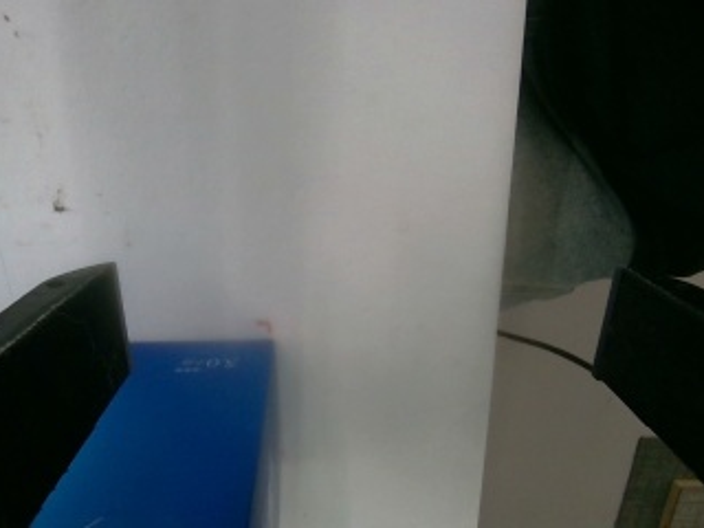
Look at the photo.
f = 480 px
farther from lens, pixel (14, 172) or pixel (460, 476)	pixel (460, 476)
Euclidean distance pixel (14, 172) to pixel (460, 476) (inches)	13.6
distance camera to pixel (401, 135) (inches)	10.5
